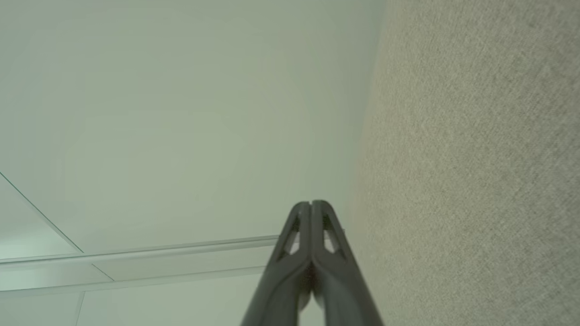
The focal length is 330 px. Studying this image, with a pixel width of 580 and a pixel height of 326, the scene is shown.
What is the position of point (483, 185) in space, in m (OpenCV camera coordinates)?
(0.117, 0.014, 0.196)

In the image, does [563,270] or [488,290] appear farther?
[488,290]

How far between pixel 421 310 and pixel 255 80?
24.16 inches

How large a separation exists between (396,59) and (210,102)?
0.563 meters

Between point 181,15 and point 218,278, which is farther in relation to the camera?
point 218,278

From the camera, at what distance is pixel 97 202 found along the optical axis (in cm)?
102.4

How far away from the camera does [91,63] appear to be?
712 millimetres

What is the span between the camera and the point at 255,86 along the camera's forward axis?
30.82 inches

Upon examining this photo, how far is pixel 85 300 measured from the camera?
1.207 m

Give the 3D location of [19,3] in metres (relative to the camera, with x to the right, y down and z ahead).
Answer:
(-0.492, -0.291, 0.613)

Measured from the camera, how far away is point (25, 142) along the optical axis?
2.768 feet

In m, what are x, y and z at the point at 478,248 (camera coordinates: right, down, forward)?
(0.120, 0.055, 0.205)

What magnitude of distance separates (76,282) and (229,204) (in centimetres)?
76.2

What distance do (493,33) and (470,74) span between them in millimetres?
27

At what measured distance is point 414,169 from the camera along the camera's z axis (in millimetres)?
289

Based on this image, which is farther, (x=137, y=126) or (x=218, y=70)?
(x=137, y=126)

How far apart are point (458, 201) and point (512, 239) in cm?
5.0

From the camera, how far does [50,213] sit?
1043 mm

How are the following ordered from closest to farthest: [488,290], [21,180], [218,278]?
[488,290]
[21,180]
[218,278]

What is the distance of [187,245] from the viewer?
1232 millimetres

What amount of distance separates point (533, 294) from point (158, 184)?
0.976 metres

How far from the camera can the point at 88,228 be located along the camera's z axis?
111.1 centimetres

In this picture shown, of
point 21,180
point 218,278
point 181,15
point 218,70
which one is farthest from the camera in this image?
point 218,278
